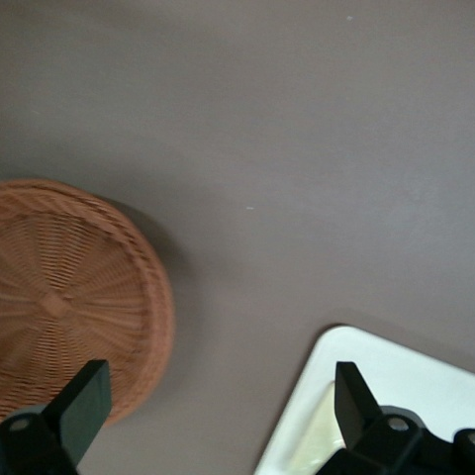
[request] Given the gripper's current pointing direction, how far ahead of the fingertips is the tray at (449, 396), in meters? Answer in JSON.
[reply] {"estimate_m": 0.293}
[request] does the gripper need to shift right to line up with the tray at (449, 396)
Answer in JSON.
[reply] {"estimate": true}
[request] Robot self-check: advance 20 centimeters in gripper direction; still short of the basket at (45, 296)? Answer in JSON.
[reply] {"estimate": true}
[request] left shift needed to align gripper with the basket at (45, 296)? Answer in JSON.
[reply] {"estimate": true}
